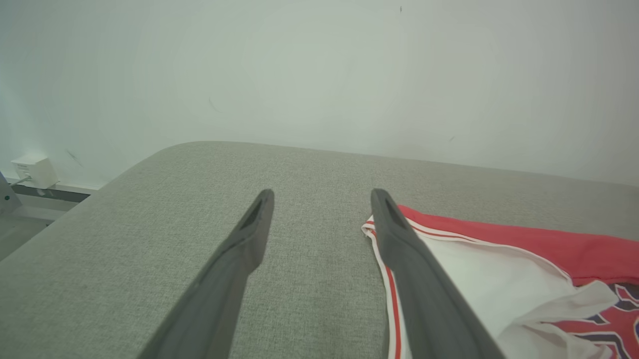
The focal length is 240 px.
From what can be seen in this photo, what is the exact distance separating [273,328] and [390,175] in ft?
0.856

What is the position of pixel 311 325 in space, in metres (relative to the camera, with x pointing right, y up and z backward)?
(-0.006, -0.099, -0.174)

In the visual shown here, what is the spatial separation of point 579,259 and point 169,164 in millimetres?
515

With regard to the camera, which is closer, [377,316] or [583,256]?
[377,316]

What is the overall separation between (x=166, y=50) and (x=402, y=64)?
0.522 meters

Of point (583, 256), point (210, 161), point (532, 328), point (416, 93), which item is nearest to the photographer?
point (532, 328)

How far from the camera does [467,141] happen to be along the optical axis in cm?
58.4

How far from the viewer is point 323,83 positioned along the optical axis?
541mm

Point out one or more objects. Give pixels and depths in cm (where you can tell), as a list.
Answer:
- garment (499, 259): 21.7 cm
- white box (30, 169)

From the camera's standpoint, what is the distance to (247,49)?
51.6cm

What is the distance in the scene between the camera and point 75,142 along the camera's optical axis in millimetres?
656

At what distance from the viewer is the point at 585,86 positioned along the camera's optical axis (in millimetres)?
500

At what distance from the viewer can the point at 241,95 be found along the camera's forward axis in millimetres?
567

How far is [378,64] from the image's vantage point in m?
0.515

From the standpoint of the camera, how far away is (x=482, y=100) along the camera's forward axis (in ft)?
1.752

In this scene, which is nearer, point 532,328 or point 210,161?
point 532,328

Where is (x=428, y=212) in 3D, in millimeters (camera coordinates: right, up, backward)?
(126, -27, -282)

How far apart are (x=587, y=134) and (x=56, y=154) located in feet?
4.731
